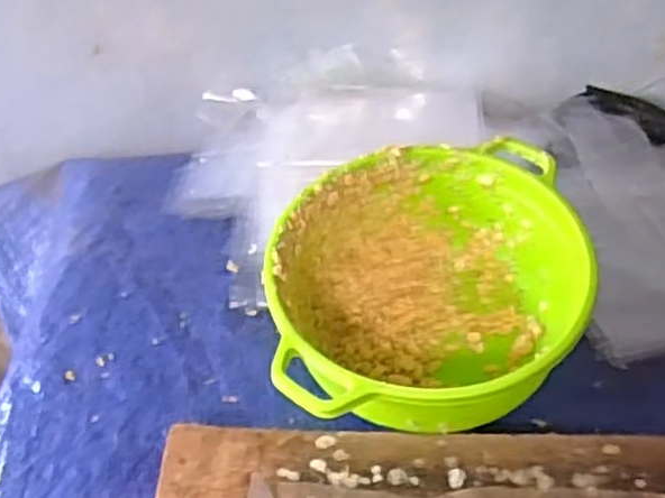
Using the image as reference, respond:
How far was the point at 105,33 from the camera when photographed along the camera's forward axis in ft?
2.45

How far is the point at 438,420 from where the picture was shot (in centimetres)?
49.0

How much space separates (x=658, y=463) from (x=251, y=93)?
48.7 centimetres

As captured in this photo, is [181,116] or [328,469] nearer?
[328,469]

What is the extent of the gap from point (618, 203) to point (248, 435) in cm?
38.1

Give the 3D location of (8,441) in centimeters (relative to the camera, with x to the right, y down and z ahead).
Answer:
(-22.0, 13.1, 52.9)

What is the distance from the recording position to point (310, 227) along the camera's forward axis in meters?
0.57

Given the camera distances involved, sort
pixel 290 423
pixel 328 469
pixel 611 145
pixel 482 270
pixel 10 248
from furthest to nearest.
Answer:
pixel 10 248 > pixel 611 145 > pixel 482 270 > pixel 290 423 > pixel 328 469

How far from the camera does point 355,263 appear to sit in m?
0.62

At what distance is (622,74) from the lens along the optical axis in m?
0.77

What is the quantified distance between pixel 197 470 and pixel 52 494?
9.6cm

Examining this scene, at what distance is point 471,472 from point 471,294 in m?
0.16

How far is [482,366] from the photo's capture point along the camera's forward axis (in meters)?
0.56

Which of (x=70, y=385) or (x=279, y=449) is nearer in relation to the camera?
(x=279, y=449)

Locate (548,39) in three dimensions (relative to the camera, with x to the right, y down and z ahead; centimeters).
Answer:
(20.3, -19.7, 75.2)

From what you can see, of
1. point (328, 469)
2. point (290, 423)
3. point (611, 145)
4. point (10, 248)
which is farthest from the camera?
point (10, 248)

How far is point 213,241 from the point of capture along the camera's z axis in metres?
0.67

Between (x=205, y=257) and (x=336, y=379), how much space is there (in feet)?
0.76

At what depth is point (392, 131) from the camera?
74.3 cm

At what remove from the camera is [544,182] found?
0.55 meters

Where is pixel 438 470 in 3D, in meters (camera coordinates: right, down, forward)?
(0.066, 0.137, 0.491)

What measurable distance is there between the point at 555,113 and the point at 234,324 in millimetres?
365

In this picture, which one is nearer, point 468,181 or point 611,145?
point 468,181
